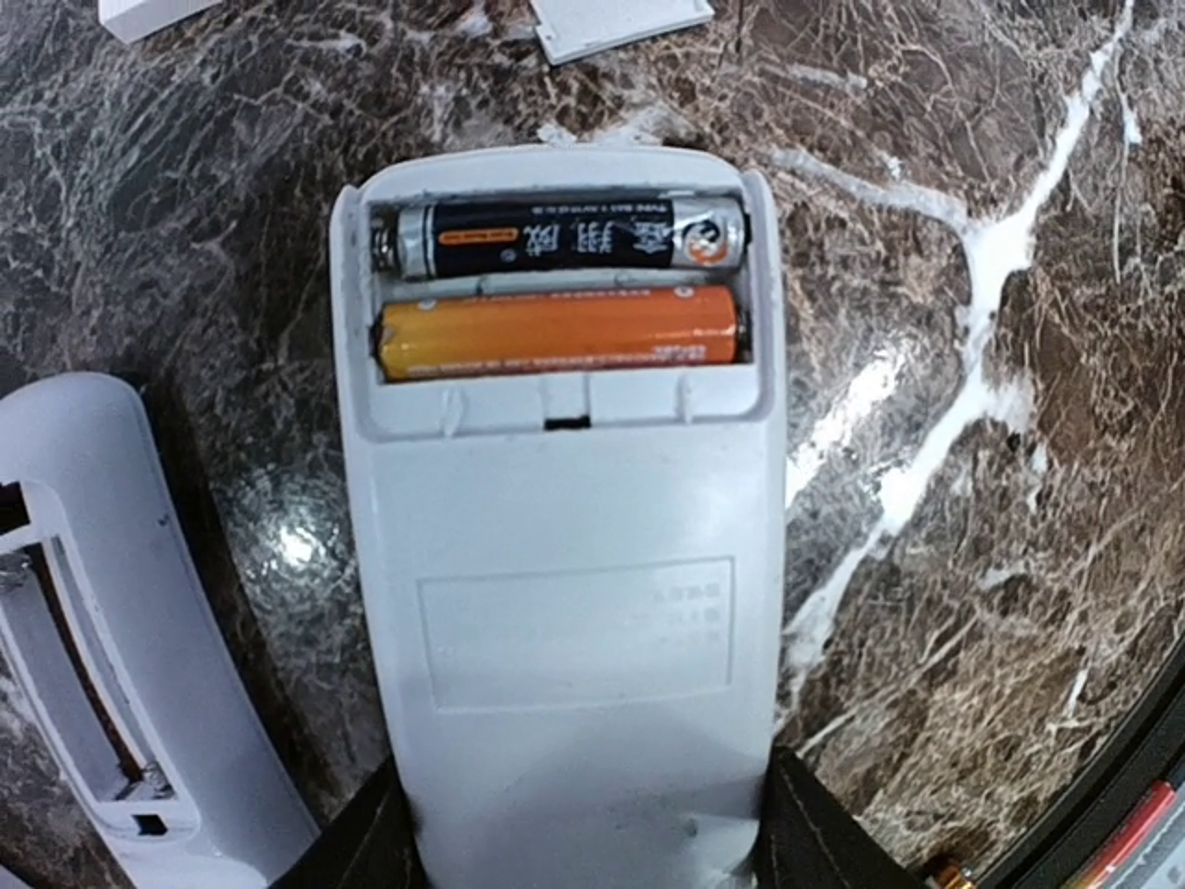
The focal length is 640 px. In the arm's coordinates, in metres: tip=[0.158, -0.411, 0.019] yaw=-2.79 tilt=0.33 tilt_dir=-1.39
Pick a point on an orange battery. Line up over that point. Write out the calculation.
Orange battery: pixel (652, 325)
Going straight down, the gripper lands at: (591, 783)
Offset right in the picture: about 0.007 m
Offset up in the picture: about 0.069 m
Picture right, in the arm's axes = (cos(yaw), sin(yaw)) = (cos(-2.79), sin(-2.79)) = (-0.939, -0.344)
Picture up, in the arm's axes = (-sin(yaw), cos(yaw)) = (0.344, -0.939)
Move = offset right * picture right + offset up * picture up = 0.007 * (-0.939, -0.344) + 0.069 * (0.344, -0.939) = (0.017, -0.067) m
Target = tip + move = (0.158, -0.411) + (0.017, -0.067) = (0.175, -0.478) m
Distance to move = sqrt(0.017^2 + (-0.067)^2) = 0.069 m
Lined up before the move (within 0.02 m)? 0.069 >= 0.02, so no
